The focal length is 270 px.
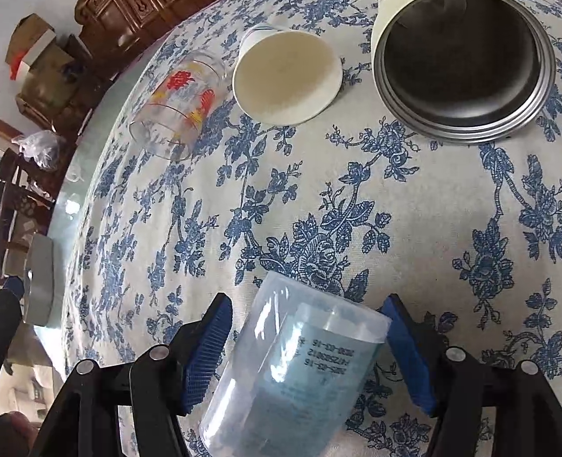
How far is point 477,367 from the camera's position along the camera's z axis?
0.195 feet

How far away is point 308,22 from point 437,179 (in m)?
0.24

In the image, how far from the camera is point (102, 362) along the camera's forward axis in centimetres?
22.9

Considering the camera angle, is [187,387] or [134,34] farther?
[134,34]

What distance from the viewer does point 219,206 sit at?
0.651 feet

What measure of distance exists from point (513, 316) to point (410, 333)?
5.9cm

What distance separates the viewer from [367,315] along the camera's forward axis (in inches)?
3.47

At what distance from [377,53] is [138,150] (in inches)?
12.85

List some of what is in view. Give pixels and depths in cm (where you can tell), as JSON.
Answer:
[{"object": "clear plastic cup", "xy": [295, 380]}, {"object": "cream steel-lined tumbler", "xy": [462, 64], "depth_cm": 10.7}, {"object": "flowered tablecloth", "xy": [440, 219], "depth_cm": 11.9}, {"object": "white paper cup", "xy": [285, 74], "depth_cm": 15.7}]

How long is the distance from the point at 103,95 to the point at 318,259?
1722 millimetres

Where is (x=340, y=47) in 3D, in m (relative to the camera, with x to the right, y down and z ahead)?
(0.048, -0.158, 0.196)

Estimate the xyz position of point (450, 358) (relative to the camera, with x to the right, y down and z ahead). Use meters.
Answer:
(0.052, 0.041, 0.066)

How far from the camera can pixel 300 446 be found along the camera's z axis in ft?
0.25

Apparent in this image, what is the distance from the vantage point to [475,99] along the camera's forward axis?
0.373ft

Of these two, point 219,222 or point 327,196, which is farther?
point 219,222

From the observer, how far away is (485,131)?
0.11 m

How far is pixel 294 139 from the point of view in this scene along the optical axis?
184mm

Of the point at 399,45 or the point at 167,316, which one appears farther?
the point at 167,316
